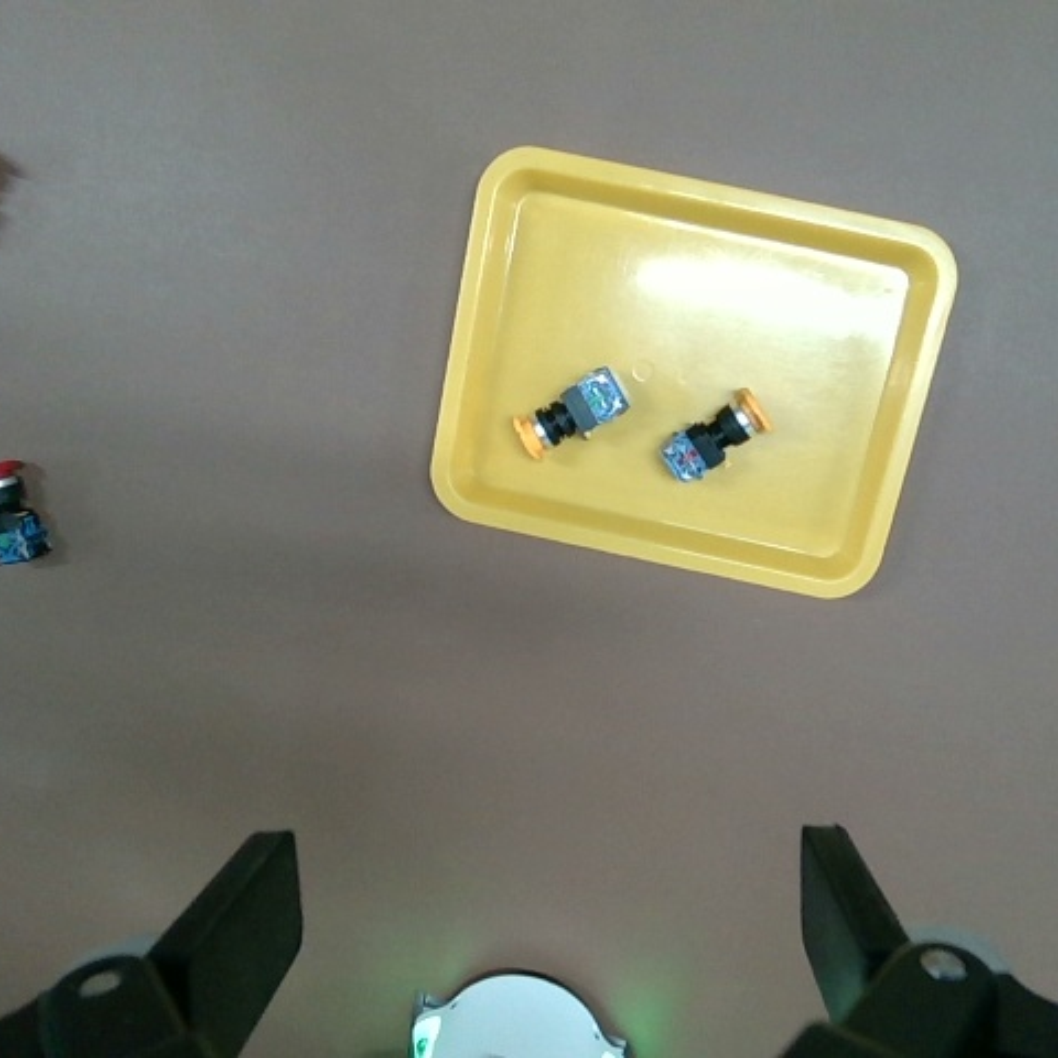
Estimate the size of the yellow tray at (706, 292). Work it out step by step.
Real size ≈ 33.0 cm
Edges: (454, 324), (918, 422)
Size in pixels = √((918 − 454)² + (422 − 324)²) = 474 px
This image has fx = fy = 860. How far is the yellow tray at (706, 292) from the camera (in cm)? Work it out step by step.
Depth = focal length × real size / size in pixels = 860 × 33.0 / 474 = 59.9 cm
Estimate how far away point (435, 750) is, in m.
0.696
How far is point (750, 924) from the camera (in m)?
0.703
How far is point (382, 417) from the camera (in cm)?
64.6
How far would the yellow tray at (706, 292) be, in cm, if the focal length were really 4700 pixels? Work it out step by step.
Depth = focal length × real size / size in pixels = 4700 × 33.0 / 474 = 327.2 cm
